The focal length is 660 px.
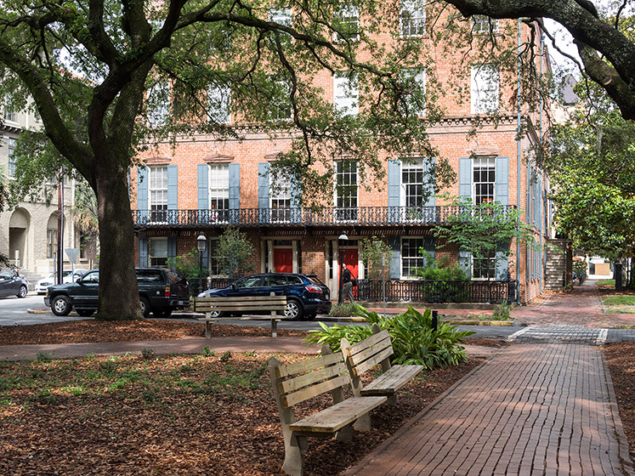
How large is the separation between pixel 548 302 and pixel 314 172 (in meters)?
18.1

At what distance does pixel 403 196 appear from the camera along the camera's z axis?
31379 millimetres

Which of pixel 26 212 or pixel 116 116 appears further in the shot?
pixel 26 212

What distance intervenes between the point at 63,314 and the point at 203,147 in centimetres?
1305

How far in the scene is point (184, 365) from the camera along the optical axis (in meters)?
9.96

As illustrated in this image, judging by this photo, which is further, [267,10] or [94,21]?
[267,10]

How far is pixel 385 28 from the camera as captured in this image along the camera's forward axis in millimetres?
32434

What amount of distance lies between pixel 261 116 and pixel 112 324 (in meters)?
9.03

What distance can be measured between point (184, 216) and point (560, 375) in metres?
26.1

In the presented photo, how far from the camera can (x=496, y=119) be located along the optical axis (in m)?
19.7

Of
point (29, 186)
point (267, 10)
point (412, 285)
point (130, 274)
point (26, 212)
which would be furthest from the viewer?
point (26, 212)

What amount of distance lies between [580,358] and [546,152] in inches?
312

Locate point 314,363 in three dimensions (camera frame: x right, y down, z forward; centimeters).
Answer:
(-2, 113, 598)

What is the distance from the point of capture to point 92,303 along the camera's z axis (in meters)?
22.7

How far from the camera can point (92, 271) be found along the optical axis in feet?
77.3

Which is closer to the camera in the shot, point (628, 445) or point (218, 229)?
point (628, 445)

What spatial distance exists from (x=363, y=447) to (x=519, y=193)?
2500 centimetres

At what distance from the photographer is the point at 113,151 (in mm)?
17012

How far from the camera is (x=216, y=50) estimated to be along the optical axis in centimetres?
2147

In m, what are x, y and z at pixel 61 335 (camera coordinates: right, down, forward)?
(-5.64, 2.15, 14.65)

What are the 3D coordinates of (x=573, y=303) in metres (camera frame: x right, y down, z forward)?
(12.55, 3.23, 32.30)

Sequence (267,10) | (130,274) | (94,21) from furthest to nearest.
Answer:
(267,10) → (130,274) → (94,21)

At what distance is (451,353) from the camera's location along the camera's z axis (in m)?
11.3
